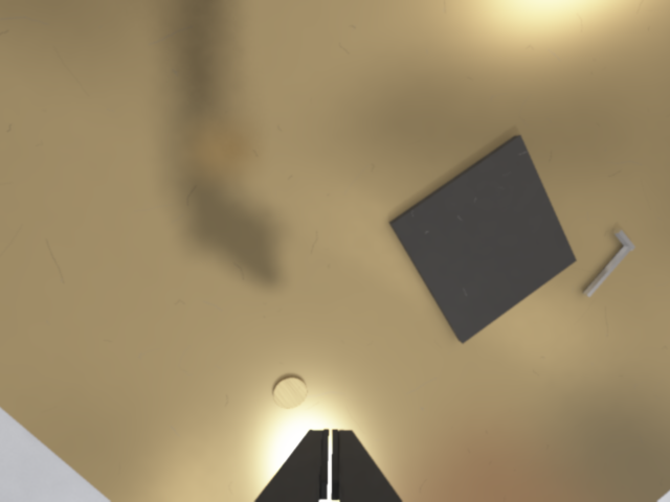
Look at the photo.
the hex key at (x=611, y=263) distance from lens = 27.0 centimeters
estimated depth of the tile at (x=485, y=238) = 24.3 centimeters
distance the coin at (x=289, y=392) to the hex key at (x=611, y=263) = 21.1 centimeters
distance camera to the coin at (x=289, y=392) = 23.8 centimeters
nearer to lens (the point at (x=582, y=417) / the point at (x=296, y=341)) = the point at (x=296, y=341)
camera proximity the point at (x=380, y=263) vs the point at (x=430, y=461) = the point at (x=380, y=263)
